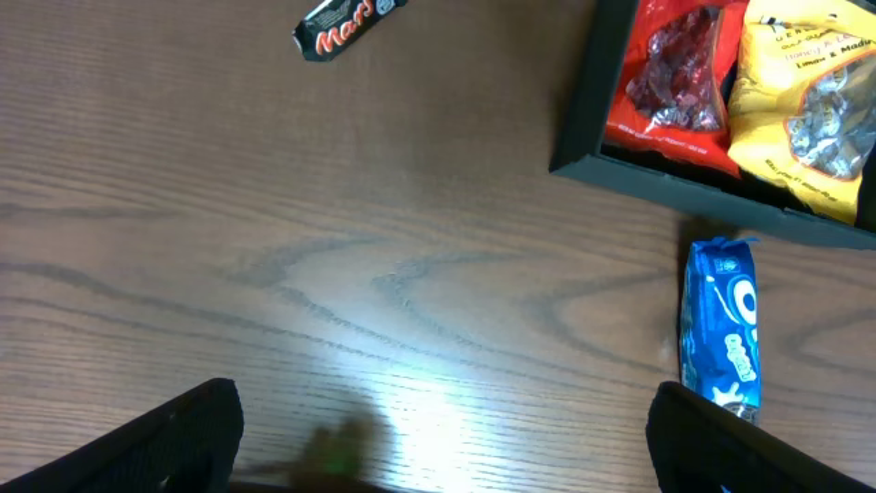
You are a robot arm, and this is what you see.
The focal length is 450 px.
Input: Would the red snack packet at pixel (667, 117) survive a crop that discards the right half of the image?
Output: No.
Input: Suppose a camera move to centre the blue Oreo pack is too large. Which side of centre will the blue Oreo pack end up on, right or left?
Output: Left.
Input: Claim one: the yellow sweet packet at pixel (801, 108) sits left of the red snack packet at pixel (667, 117). Claim two: the yellow sweet packet at pixel (801, 108) sits right of the red snack packet at pixel (667, 117). Which claim is true, the first claim or the second claim?
Output: The second claim.
Input: With the least rotation, the arm should get the blue Oreo pack off the edge of the image. Should the camera yaw left or right?
Output: Left.
